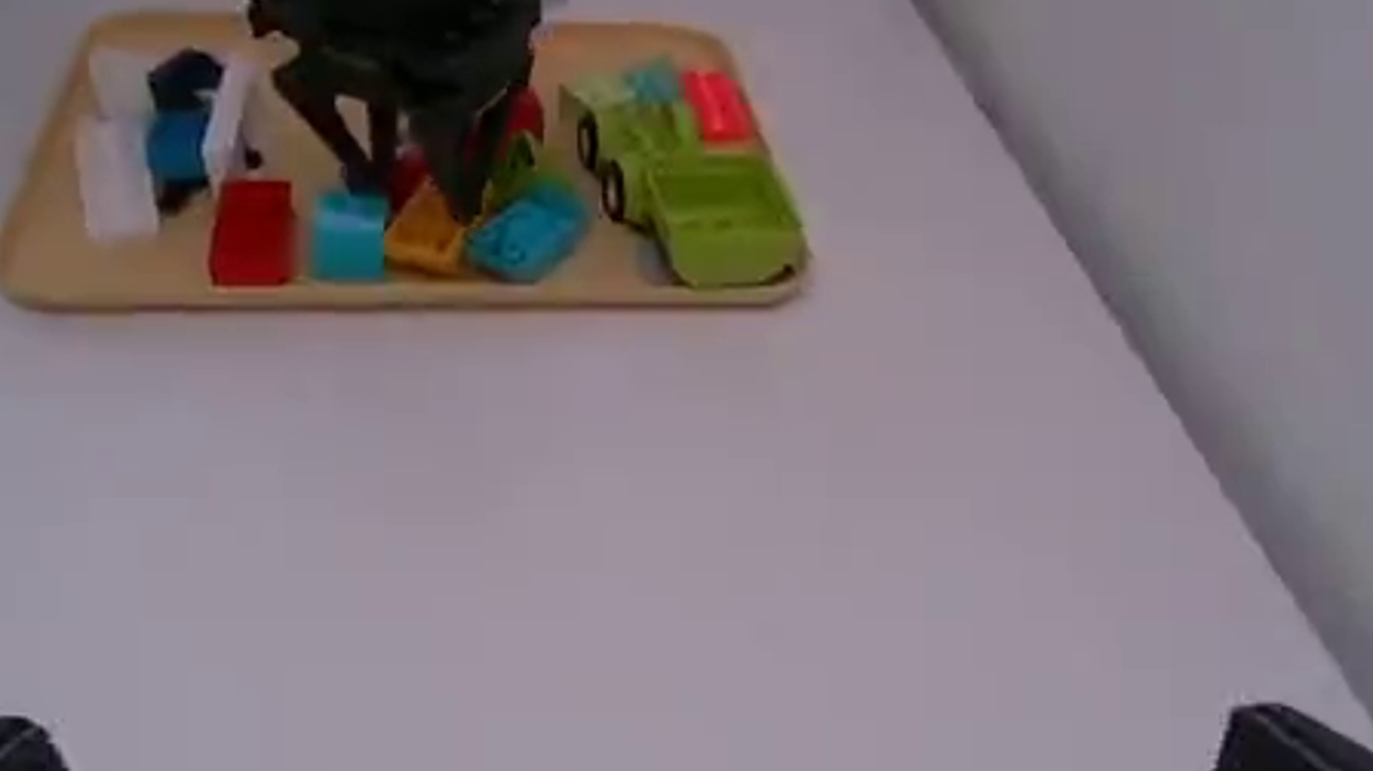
Once the picture is given a quarter turn to the left, is the green vehicle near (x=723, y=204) positioned lower or higher than the small yellow plastic block near (x=422, y=241)?
higher
In a mirror-image copy of this picture, where would the green vehicle be relative to the small yellow plastic block near (x=422, y=241): left or right?
left
